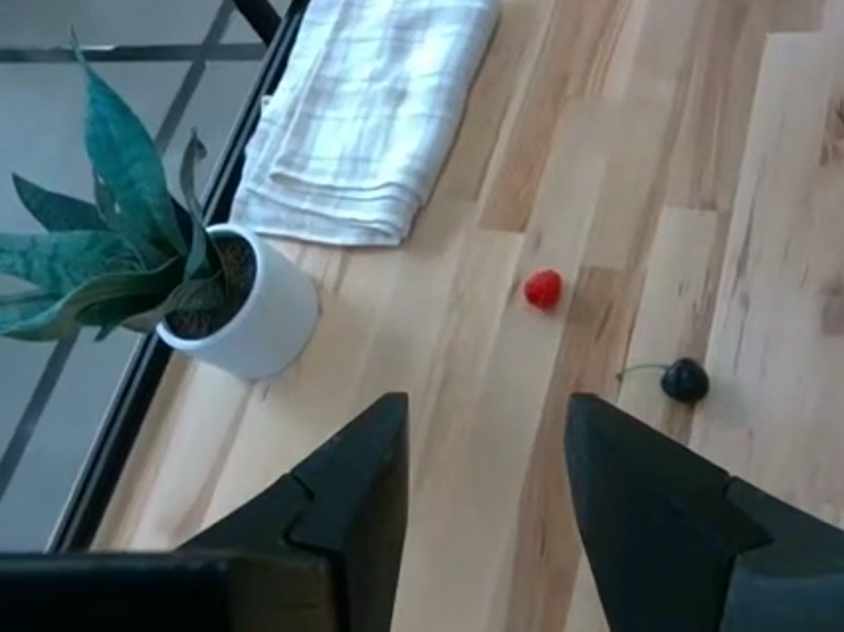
To be in line with the red berry @ 543,288, the fingertips should slide 6 cm right.
To be in line with the small dark berry @ 684,381, the fingertips should slide 13 cm right.
To be in line with the potted plant @ 191,286, the fingertips should slide 17 cm left.
In the gripper's forward direction, the gap from the tips to the potted plant @ 191,286 measures 28 cm.
Along the tool axis, the small dark berry @ 684,381 sits beyond the tool tip by 23 cm.
Depth-wise, along the approach, the red berry @ 543,288 lies in front of the fingers by 31 cm.
